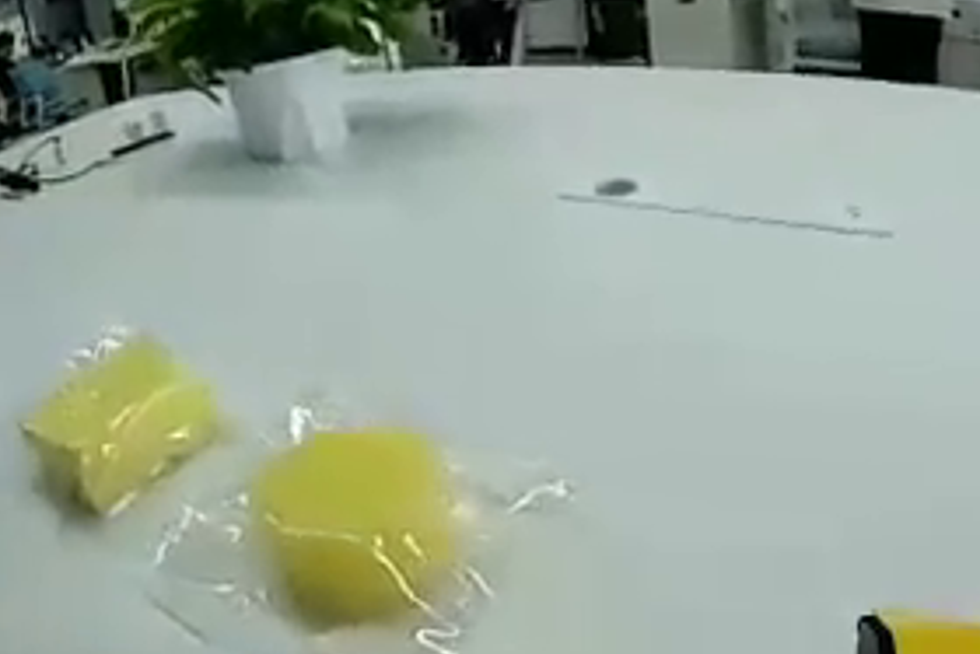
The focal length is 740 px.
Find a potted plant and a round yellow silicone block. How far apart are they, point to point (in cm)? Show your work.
Potted plant: at (260, 8), depth ≈ 77.2 cm
Round yellow silicone block: at (355, 512), depth ≈ 26.1 cm
Offset across the image ≈ 44.0 cm
Depth offset = 77.2 - 26.1 = 51.1 cm
Distance = √(offset across the image² + depth offset²) = √(44.0² + 51.1²) = 67.4 cm
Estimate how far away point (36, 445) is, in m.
0.362
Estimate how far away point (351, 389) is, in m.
0.411
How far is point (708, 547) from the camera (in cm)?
26.4
